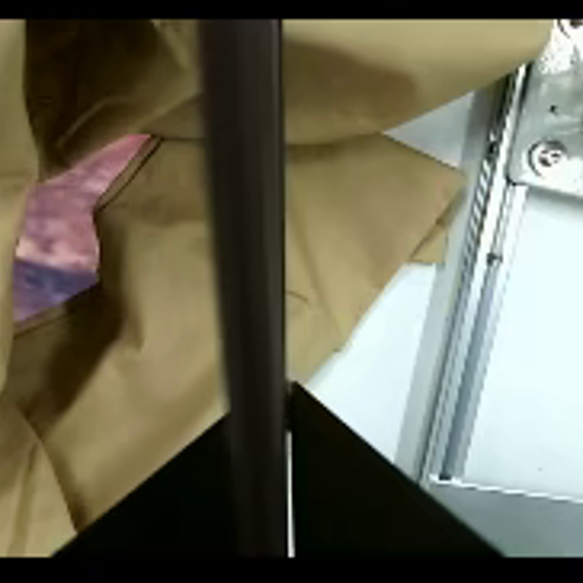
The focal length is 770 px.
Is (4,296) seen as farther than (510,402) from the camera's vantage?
No

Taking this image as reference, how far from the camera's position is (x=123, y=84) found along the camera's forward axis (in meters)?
0.291

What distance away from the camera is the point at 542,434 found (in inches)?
16.22

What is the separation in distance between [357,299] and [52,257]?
5.74 inches

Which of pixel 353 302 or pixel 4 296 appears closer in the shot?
pixel 4 296

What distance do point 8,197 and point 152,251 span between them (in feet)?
0.266

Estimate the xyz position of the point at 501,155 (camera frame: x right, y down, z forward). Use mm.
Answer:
(101, -66, 377)

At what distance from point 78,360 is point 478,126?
0.224 metres

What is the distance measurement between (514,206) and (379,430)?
0.130m

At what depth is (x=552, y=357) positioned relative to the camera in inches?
16.03

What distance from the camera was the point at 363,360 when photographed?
387 millimetres

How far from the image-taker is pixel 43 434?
0.326m

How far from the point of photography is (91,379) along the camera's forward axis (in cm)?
33.1

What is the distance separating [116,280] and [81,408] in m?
0.058

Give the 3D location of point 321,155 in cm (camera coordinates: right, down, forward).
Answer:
(1.4, -6.5, 36.8)

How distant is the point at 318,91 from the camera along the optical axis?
0.324 meters

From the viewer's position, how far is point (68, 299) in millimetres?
347

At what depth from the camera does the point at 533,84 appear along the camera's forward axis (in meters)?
0.371

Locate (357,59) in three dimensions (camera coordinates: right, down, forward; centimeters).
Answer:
(2.6, -9.4, 31.2)

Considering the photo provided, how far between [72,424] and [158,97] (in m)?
0.144
